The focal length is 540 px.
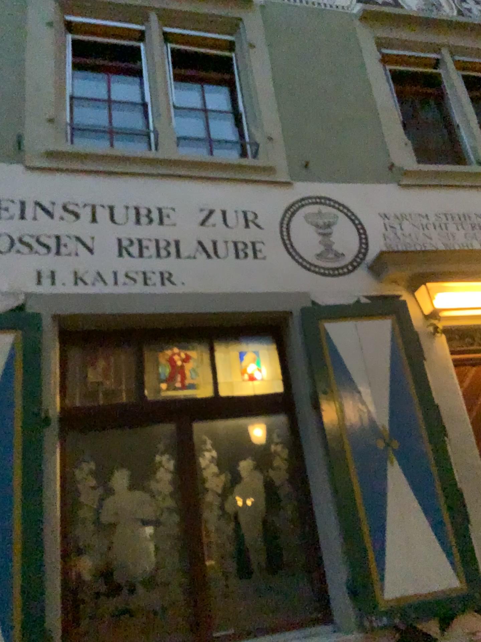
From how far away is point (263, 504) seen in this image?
334 cm

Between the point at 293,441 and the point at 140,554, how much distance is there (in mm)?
1158

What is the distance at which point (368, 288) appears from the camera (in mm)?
3865

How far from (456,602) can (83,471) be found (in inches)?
88.5

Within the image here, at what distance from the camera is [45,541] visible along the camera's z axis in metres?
2.71

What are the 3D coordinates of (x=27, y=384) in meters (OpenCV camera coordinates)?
(-1.18, 0.39, 3.00)

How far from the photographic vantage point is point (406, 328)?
3.67 metres

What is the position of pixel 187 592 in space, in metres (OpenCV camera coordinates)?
(-0.29, 1.56, 3.03)

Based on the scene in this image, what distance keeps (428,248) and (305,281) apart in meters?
1.07

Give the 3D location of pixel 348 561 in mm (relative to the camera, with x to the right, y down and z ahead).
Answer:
(620, 1407, 3062)

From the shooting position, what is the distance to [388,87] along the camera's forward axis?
4793 mm

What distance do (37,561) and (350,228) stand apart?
9.77ft

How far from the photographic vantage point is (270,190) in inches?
159

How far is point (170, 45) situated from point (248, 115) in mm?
941

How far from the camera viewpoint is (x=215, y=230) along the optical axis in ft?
12.4

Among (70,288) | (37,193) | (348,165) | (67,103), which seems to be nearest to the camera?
(70,288)

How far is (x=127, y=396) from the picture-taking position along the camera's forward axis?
3.41 meters

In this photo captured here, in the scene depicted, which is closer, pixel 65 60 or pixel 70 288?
pixel 70 288

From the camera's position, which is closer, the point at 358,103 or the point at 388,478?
the point at 388,478

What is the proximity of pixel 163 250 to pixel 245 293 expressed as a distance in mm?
626

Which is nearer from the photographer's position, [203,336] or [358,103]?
[203,336]

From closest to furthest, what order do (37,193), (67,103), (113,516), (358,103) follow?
(113,516) < (37,193) < (67,103) < (358,103)

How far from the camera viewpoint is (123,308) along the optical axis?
338 cm
